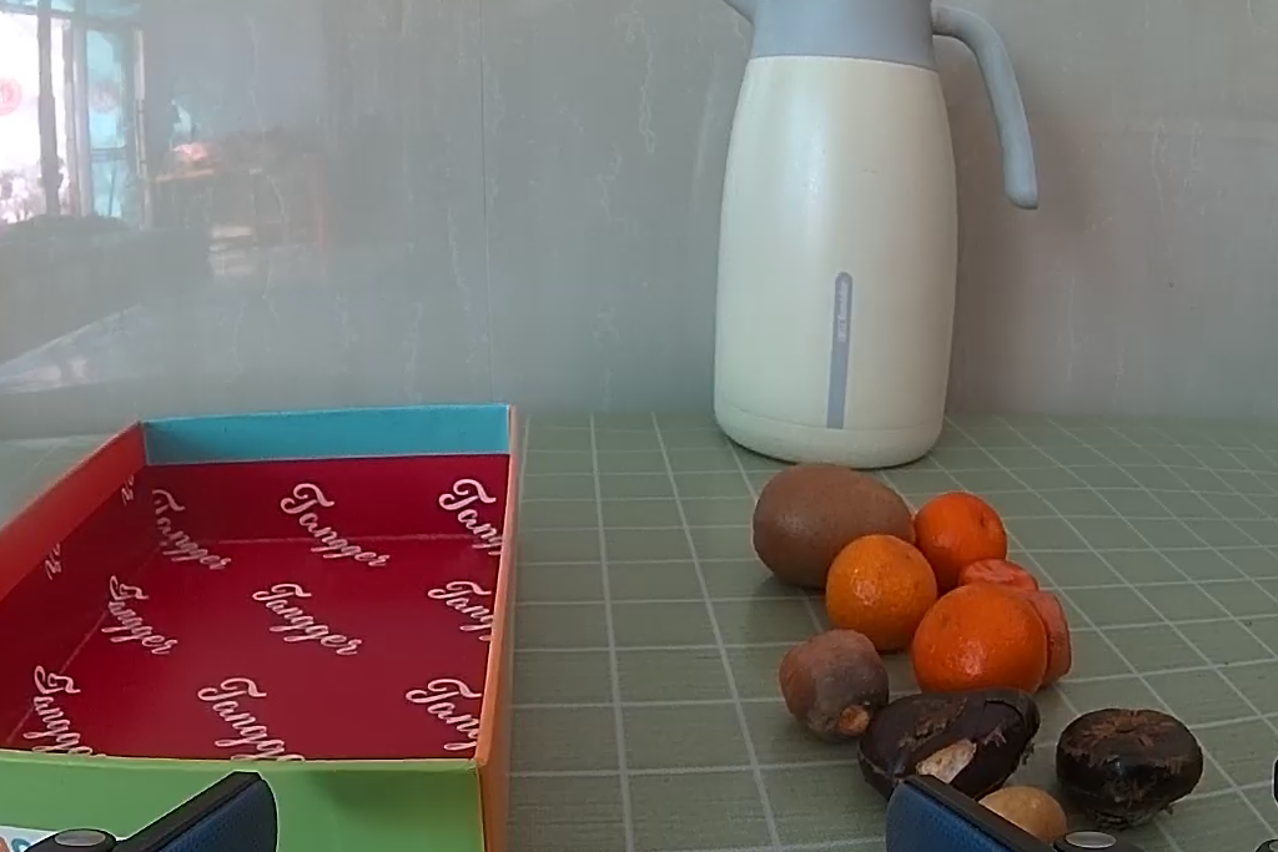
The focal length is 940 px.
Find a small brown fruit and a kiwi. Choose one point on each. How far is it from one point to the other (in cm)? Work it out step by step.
Small brown fruit: at (831, 677), depth ≈ 24.9 cm
Kiwi: at (810, 509), depth ≈ 32.5 cm
Gap in the image plane ≈ 5.2 cm
Depth gap = 32.5 - 24.9 = 7.6 cm
Straight-line distance = √(gap in the image plane² + depth gap²) = √(5.2² + 7.6²) = 9.2 cm
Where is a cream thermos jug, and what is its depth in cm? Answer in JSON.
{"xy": [838, 233], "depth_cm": 41.5}
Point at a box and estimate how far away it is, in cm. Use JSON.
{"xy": [283, 599], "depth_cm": 33.8}
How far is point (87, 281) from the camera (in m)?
0.548
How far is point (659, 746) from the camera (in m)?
0.260
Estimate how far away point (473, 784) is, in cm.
15.9
